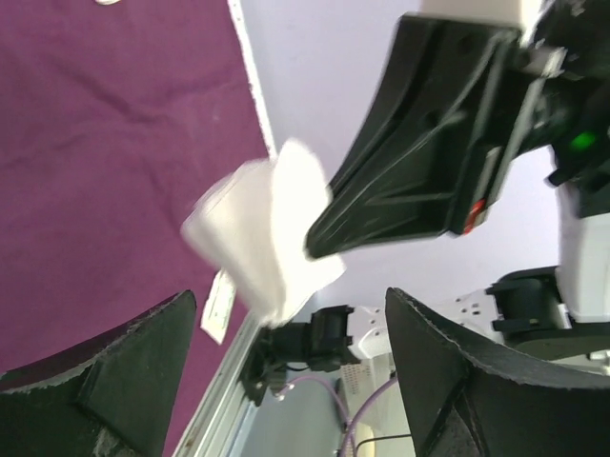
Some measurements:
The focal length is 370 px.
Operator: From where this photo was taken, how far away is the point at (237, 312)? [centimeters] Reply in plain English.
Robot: Roughly 51.0 cm.
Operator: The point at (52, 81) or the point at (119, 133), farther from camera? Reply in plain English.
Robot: That would be the point at (119, 133).
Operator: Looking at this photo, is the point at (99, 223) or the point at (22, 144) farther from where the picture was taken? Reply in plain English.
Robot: The point at (99, 223) is the more distant one.
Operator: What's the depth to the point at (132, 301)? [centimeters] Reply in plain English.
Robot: That's 33.0 cm.
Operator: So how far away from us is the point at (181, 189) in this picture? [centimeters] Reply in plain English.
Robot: It's roughly 41.0 cm from the lens.
